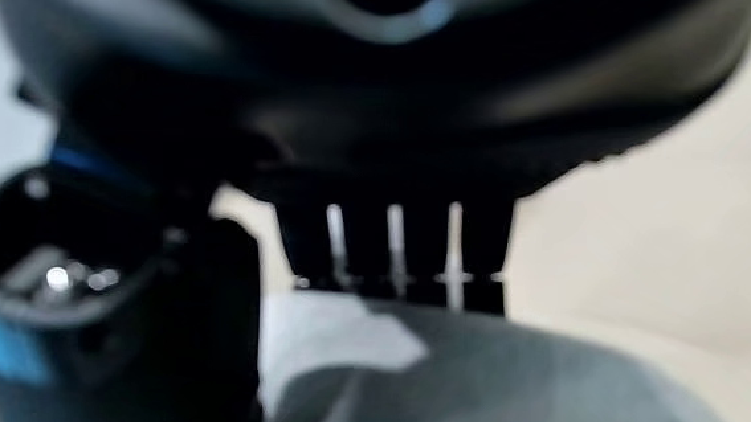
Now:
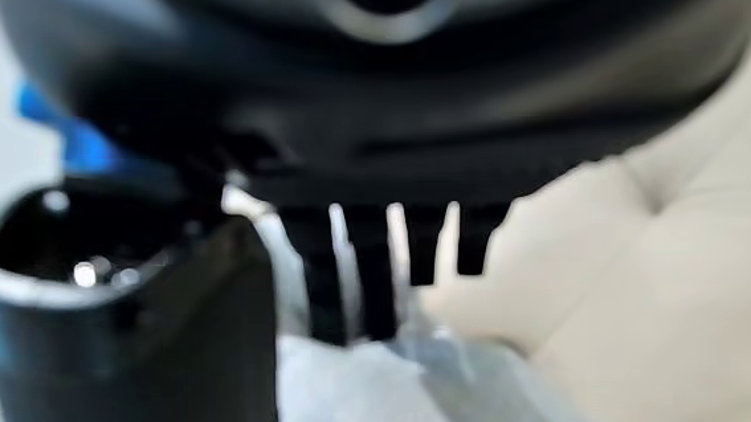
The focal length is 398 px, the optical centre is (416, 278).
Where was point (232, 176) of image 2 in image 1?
on the gripper
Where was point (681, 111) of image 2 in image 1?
on the gripper
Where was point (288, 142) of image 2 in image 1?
on the gripper
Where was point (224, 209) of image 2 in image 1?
on the gripper
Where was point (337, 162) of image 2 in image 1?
on the gripper
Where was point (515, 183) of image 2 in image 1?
on the gripper
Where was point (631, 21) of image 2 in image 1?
on the gripper
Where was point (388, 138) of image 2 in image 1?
on the gripper
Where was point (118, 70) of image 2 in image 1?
on the gripper
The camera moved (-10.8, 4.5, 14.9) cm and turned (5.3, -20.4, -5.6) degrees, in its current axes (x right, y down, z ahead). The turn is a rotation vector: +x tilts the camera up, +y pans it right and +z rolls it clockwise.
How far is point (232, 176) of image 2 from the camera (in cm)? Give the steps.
In image 1: it moves with the camera, so can't triangulate
Depth by eye ≈ 6.4 cm
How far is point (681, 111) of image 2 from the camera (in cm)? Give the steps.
In image 1: it moves with the camera, so can't triangulate
Depth by eye ≈ 6.0 cm
